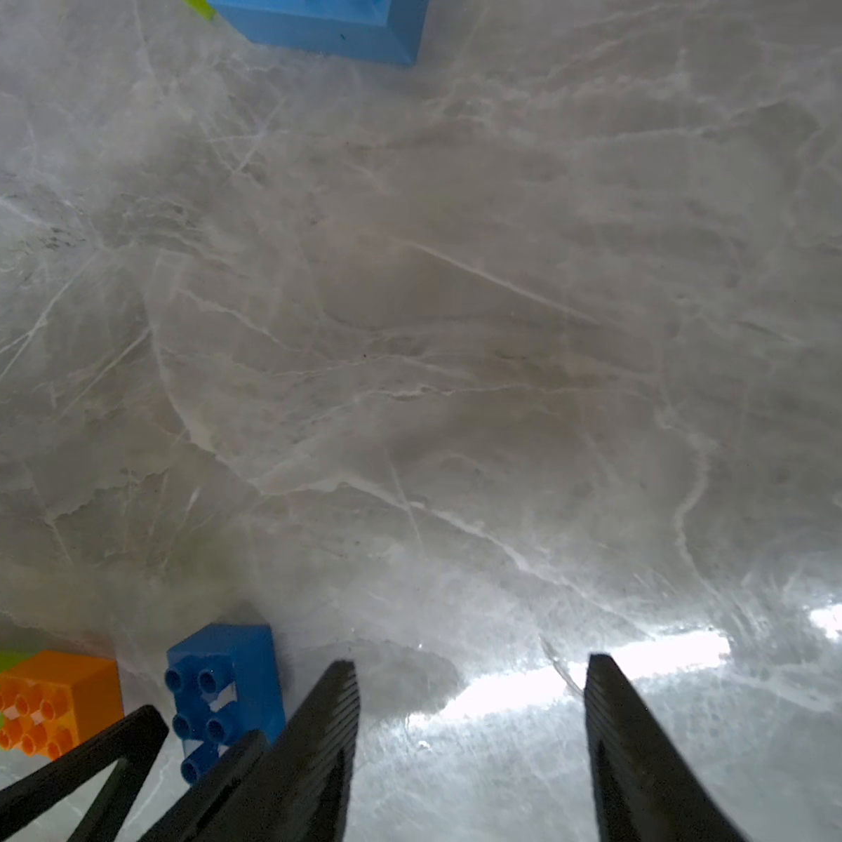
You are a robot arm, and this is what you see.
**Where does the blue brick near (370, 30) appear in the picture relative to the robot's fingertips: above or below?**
In the picture, the blue brick near (370, 30) is above the robot's fingertips.

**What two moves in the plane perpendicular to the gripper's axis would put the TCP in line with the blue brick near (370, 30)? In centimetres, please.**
The in-plane displacement from the gripper axis to the blue brick near (370, 30) amounts to 2.6 cm to the left and 11.9 cm up.

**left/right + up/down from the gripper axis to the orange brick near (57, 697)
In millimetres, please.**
It's 166 mm to the left and 93 mm down.

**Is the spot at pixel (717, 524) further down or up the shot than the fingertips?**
In the shot, the spot at pixel (717, 524) appears further up.

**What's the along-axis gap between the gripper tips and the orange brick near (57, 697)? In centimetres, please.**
6.2 cm.

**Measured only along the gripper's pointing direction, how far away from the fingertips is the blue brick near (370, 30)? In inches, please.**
Approx. 3.9 in.

